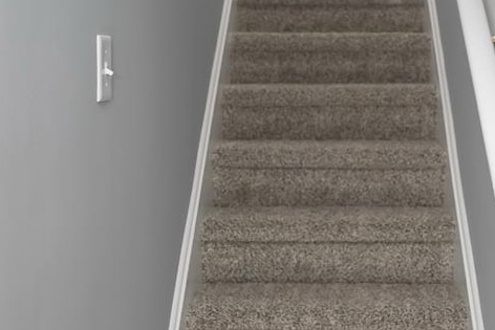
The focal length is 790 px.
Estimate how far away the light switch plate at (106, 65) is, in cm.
154.3
